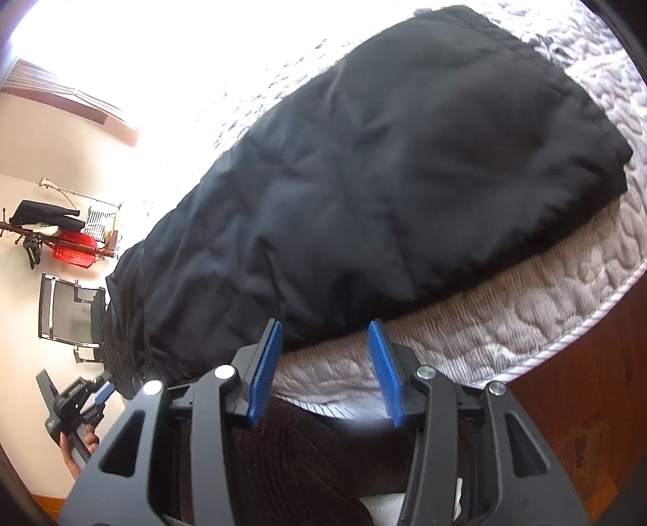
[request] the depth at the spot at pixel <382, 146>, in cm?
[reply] The depth is 14.3 cm.
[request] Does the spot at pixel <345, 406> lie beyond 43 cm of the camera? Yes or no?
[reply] No
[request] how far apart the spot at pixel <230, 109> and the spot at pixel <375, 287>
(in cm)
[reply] Roughly 39.4 cm.
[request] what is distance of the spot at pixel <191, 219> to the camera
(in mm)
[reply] That's 247 mm.
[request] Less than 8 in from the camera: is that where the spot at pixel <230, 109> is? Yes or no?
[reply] No
